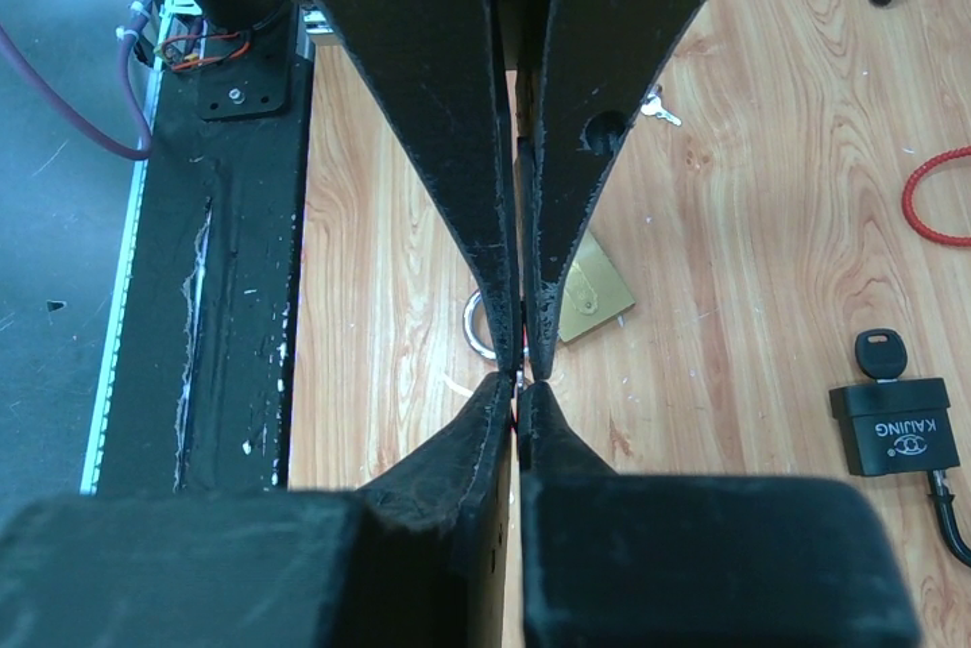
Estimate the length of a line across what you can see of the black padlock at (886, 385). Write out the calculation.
Real span ≈ 7.9 cm
Edge pixels: (877, 329), (901, 471)
Span in the image = sqrt((901 - 877)^2 + (471 - 329)^2) = 144 px
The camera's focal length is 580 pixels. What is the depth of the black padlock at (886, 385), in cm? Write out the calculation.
Depth = focal length * real span / span in the image = 580 * 7.9 / 144 = 31.8 cm
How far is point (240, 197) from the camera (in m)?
0.414
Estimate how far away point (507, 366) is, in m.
0.145
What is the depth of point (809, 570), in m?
0.031
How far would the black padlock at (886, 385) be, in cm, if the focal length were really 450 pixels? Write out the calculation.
Depth = focal length * real span / span in the image = 450 * 7.9 / 144 = 24.7 cm
